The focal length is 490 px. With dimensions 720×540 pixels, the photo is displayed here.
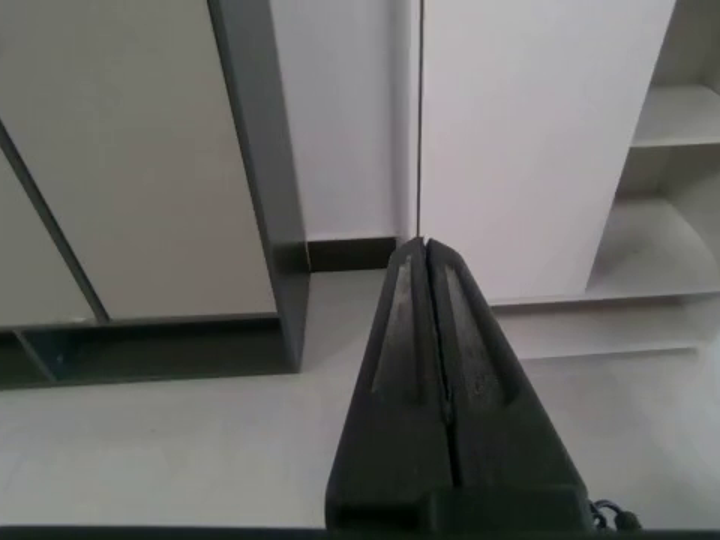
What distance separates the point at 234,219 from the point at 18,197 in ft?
0.762

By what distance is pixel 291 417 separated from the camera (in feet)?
2.340

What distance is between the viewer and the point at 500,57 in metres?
0.463

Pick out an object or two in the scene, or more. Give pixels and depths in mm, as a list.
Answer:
- floor (132, 449): 694 mm
- grey cabinet (132, 150): 520 mm

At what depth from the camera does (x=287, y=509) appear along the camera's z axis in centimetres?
61.4

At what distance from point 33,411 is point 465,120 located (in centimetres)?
73.6

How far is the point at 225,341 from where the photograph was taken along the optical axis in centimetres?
78.0

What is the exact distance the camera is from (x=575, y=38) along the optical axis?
452mm

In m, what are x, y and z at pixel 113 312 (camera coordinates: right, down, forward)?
(-0.328, 0.057, 0.670)

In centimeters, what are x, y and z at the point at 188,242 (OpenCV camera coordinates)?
(-20.3, -3.3, 59.3)

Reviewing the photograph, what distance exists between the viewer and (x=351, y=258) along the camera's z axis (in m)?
0.950

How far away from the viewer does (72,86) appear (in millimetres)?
479

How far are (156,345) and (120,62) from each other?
45.5 centimetres

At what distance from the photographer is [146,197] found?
554 millimetres

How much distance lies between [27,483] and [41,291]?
10.16 inches

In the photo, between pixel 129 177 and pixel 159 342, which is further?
pixel 159 342

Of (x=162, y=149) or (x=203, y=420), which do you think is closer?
(x=162, y=149)
